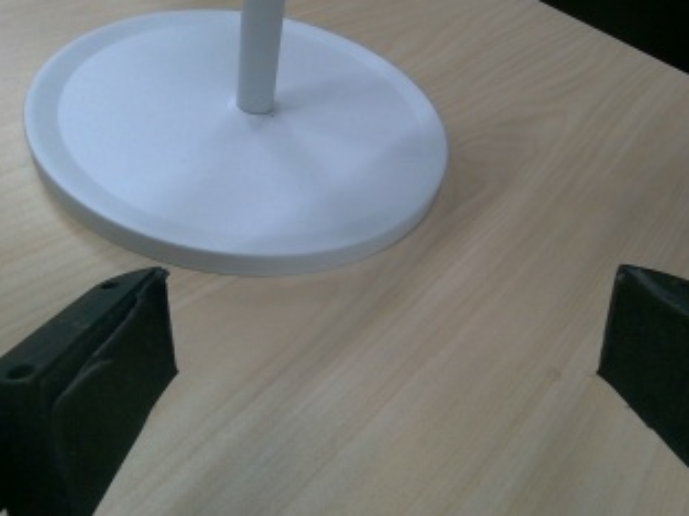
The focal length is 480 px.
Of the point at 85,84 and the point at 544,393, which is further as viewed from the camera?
the point at 85,84

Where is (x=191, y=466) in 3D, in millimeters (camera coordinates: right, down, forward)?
(-46, 63, 143)

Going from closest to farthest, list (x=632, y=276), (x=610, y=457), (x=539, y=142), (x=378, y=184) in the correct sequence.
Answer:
(x=632, y=276), (x=610, y=457), (x=378, y=184), (x=539, y=142)

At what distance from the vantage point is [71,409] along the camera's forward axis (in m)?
0.06

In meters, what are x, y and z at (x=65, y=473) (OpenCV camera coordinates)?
(-0.036, 0.028, 0.061)

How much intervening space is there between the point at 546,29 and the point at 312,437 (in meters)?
0.42

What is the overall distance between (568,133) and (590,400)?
0.649 feet

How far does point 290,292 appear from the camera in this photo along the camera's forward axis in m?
0.19

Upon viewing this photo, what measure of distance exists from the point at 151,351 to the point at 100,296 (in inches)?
0.52

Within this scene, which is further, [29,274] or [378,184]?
[378,184]

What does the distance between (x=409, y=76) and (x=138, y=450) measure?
0.908 feet

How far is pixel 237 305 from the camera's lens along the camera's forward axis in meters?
0.18

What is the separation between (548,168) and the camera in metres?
0.29

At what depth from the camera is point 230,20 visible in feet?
0.98

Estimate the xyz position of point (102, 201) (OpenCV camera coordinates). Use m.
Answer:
(-0.095, -0.022, 0.188)

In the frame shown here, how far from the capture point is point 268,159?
0.23 m

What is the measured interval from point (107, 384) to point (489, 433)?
0.452 feet

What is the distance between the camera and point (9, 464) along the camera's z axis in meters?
0.06

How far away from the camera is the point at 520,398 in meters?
0.18

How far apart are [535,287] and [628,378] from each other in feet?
0.46

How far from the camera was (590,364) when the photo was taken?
0.648 feet

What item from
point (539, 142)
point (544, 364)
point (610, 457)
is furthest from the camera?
point (539, 142)

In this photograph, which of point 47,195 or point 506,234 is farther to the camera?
point 506,234
